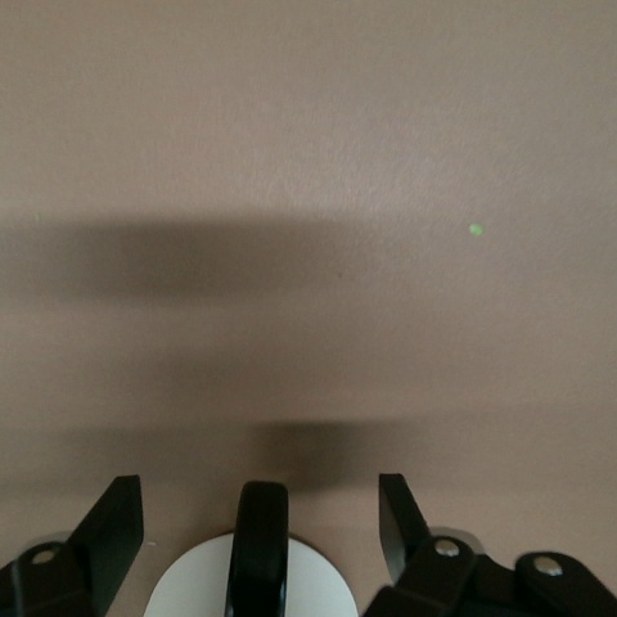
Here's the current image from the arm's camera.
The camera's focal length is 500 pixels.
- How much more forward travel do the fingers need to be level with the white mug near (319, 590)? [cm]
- Something like 3.0cm.
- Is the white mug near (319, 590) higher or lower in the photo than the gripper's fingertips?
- In the photo, the white mug near (319, 590) appears lower than the gripper's fingertips.
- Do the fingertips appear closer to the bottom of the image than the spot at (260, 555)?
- No.
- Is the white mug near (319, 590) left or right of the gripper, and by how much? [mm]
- 22mm right, approximately.
